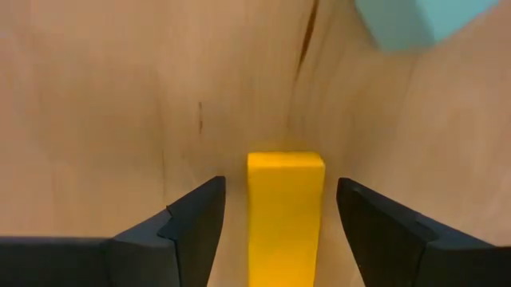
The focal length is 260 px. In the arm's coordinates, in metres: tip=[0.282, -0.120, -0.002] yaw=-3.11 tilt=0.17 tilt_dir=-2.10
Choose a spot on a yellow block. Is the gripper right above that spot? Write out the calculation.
Yellow block: at (285, 208)
Going straight down, the gripper lands at: (281, 190)
Error right in the picture ≈ 0.000 m
Error up in the picture ≈ -0.003 m
Picture right, in the arm's axes = (cos(yaw), sin(yaw)) = (cos(-3.11), sin(-3.11)) = (-1.000, -0.032)
Picture up, in the arm's axes = (-sin(yaw), cos(yaw)) = (0.032, -1.000)
Move = error right · picture right + error up · picture up = 0.000 · (-1.000, -0.032) + (-0.003) · (0.032, -1.000) = (0.000, 0.003) m
Target = tip + move = (0.282, -0.120) + (0.000, 0.003) = (0.282, -0.117) m
Distance to move = √(0.000² + 0.003²) = 0.003 m
Lined up (within 0.02 m)? 0.003 < 0.02, so yes
